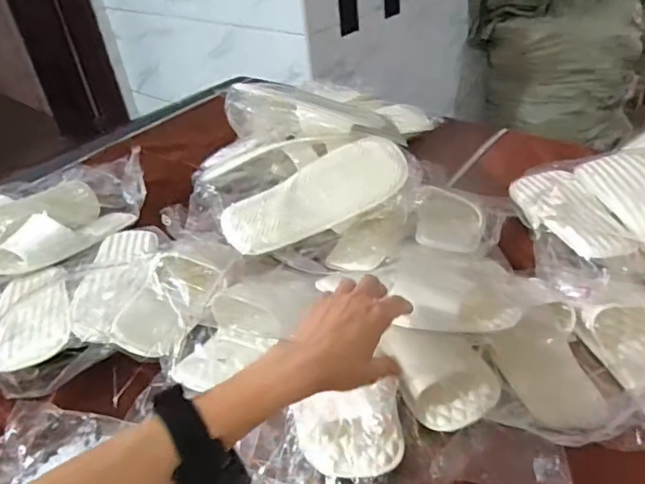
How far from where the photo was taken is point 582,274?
605 mm

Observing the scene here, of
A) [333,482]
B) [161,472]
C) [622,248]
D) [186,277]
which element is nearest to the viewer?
[161,472]

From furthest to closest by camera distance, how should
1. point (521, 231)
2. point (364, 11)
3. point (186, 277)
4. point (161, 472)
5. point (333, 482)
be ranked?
1. point (364, 11)
2. point (521, 231)
3. point (186, 277)
4. point (333, 482)
5. point (161, 472)

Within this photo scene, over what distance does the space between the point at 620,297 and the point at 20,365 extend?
679 millimetres

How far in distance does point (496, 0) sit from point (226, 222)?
242.6cm

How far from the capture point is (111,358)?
2.137ft

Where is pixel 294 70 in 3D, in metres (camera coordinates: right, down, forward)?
(-0.104, -0.647, 2.030)

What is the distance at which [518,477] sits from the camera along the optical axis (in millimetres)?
471

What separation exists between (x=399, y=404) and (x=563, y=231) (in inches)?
11.94

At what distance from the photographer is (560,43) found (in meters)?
2.566

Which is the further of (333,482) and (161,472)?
(333,482)

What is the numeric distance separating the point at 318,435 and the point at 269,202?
33.2 centimetres

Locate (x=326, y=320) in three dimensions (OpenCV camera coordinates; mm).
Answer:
(3, 61, 419)

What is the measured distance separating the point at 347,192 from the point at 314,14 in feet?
4.249

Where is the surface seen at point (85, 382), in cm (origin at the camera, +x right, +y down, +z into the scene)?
(-27.7, 16.5, 63.3)

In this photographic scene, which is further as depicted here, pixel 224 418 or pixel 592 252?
pixel 592 252

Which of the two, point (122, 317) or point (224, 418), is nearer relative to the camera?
point (224, 418)

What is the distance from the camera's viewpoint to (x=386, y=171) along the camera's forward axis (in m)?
0.762

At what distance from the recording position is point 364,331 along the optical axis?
420 millimetres

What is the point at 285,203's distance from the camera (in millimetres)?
731

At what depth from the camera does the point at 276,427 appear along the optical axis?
0.531 m

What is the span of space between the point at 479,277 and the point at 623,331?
0.548ft

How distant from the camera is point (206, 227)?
74.7 centimetres
